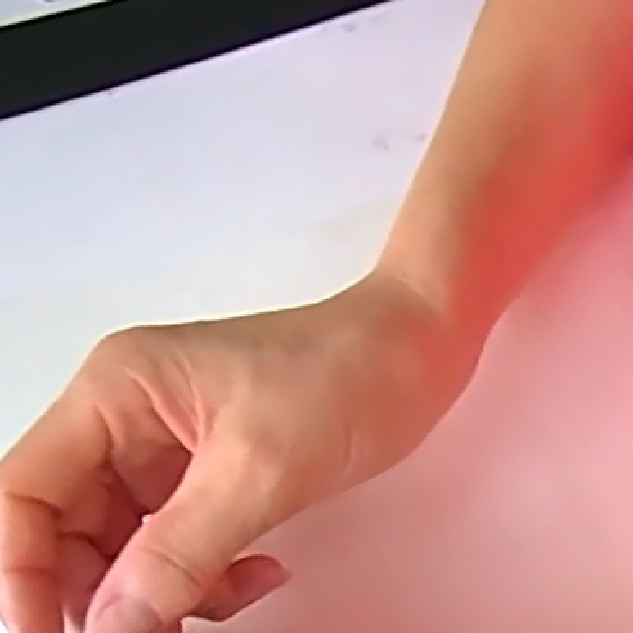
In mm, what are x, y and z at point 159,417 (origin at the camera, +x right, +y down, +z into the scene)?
(-39, 25, 246)

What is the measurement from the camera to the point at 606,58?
338 mm

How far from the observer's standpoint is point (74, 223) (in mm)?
378

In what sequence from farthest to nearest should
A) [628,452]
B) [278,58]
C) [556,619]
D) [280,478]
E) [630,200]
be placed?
[278,58] > [630,200] > [628,452] > [556,619] > [280,478]

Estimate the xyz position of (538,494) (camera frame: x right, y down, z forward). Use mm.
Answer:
(70, 56, 308)

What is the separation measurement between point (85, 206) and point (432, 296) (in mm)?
170

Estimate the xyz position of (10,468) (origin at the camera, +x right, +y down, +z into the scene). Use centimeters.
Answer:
(-7.5, 3.7, 24.0)

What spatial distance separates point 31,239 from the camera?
1.223 ft

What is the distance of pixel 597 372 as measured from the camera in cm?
33.3

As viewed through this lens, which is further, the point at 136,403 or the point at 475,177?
the point at 475,177

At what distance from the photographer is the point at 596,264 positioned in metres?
0.349

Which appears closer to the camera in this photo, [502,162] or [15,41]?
[502,162]

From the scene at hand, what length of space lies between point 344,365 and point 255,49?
0.207 metres

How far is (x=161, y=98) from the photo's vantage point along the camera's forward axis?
0.403 meters

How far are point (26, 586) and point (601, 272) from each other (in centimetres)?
21.9

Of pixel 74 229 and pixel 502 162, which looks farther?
pixel 74 229

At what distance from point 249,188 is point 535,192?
4.63 inches

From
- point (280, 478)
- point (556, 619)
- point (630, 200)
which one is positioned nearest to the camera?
point (280, 478)

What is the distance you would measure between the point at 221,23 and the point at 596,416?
0.240 m

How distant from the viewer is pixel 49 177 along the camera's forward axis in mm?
381

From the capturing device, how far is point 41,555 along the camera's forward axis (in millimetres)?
239

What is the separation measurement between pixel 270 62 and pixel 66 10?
95 mm

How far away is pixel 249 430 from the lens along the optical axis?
23.5cm
